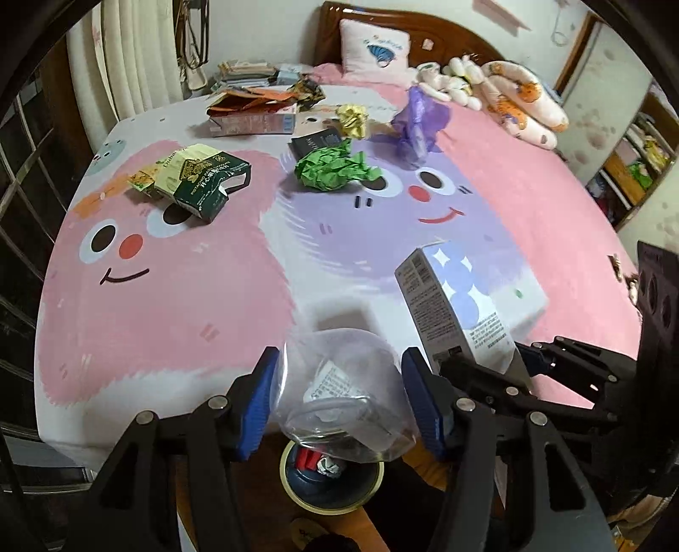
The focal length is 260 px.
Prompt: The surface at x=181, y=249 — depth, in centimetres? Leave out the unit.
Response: 23

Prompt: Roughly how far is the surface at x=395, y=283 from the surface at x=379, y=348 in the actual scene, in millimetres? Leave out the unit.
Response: 131

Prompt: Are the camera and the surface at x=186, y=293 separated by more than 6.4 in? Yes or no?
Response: yes

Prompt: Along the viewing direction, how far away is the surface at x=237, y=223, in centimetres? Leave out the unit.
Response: 26

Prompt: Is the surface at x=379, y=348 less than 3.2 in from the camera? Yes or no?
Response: no

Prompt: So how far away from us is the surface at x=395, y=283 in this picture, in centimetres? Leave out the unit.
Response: 25

